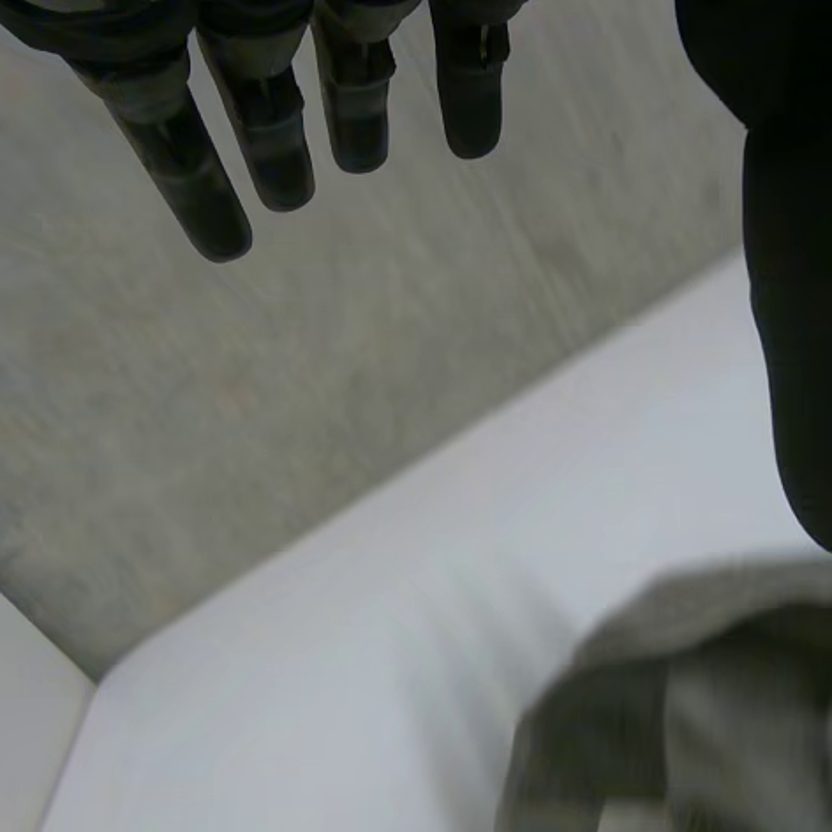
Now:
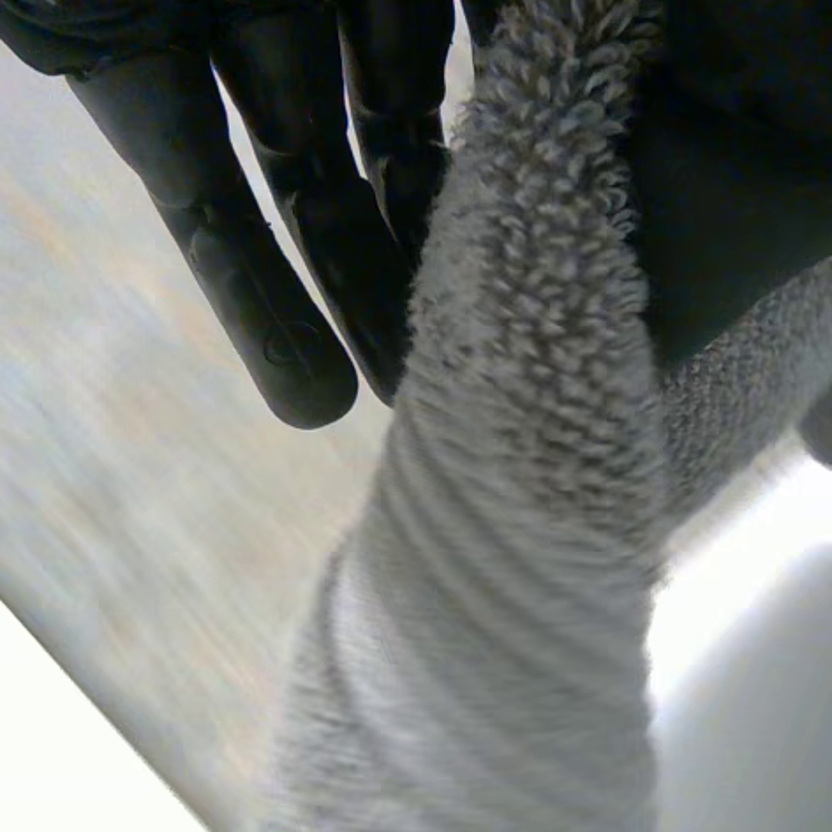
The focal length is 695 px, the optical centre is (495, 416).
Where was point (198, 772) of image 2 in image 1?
[4, 554]
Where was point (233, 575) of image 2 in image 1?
[55, 372]
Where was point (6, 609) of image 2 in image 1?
out of view
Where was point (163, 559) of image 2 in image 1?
out of view
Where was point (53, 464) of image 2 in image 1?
out of view
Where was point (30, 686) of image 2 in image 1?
out of view
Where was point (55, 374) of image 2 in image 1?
out of view
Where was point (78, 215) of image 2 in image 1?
out of view
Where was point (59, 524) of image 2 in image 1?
out of view
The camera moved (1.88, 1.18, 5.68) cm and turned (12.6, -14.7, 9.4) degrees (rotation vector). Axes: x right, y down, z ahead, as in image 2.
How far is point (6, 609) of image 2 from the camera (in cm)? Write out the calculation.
Match in image 1: out of view, so can't triangulate
Depth ≈ 56.9 cm
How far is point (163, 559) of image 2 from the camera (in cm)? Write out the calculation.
Match in image 1: out of view, so can't triangulate
Depth ≈ 58.7 cm
